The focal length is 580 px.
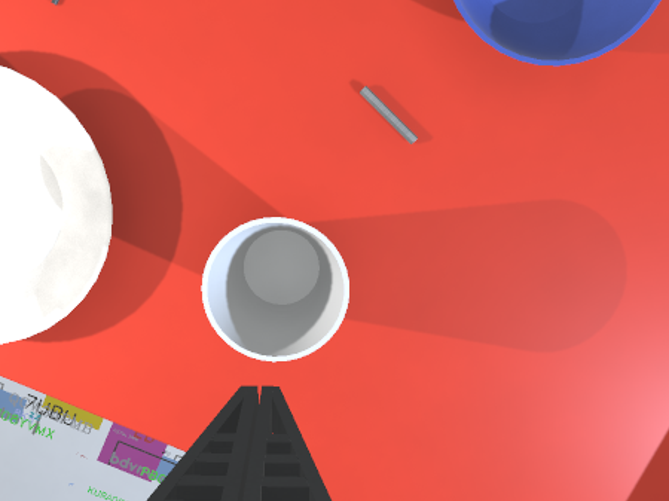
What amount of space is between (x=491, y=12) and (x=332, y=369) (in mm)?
253

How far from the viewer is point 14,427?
3.673ft

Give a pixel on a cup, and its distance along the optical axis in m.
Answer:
(275,289), 0.389 m

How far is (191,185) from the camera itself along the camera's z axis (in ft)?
1.25

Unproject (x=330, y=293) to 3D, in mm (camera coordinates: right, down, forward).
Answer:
(-3, 26, 348)

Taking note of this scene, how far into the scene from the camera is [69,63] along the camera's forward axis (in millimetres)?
365

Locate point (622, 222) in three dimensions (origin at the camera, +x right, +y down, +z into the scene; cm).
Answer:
(19.3, -1.9, 39.7)

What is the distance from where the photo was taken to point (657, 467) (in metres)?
0.42

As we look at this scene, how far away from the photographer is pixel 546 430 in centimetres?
41.7

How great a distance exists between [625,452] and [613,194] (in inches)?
7.37

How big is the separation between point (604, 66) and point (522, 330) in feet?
0.59

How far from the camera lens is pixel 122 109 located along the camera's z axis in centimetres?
37.1

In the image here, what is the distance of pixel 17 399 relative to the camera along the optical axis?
111.1cm

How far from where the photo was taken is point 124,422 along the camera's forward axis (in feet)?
1.32
